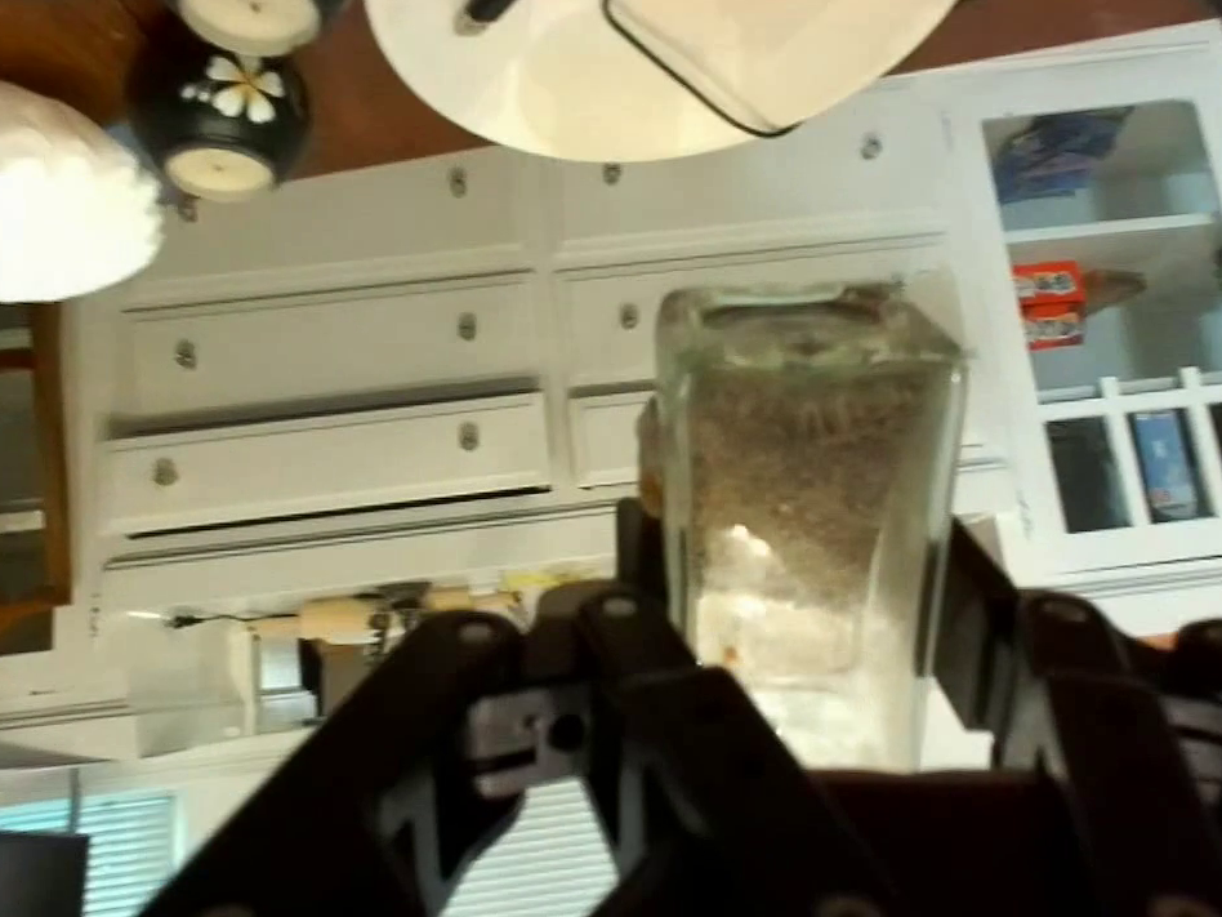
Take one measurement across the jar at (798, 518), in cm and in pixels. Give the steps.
Physical size ≈ 4.7 cm
Edges: (642, 501), (947, 535)
Size in pixels = √((947 - 642)² + (535 - 501)²) = 307 px
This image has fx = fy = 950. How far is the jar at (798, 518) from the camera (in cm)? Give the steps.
Distance = focal length · physical size / size in pixels = 950 · 4.7 / 307 = 14.5 cm
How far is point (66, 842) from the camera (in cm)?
143.0
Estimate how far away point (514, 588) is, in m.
1.36
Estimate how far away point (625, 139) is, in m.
0.43
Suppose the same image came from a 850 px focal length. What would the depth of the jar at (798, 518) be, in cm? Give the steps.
Distance = focal length · physical size / size in pixels = 850 · 4.7 / 307 = 13.0 cm
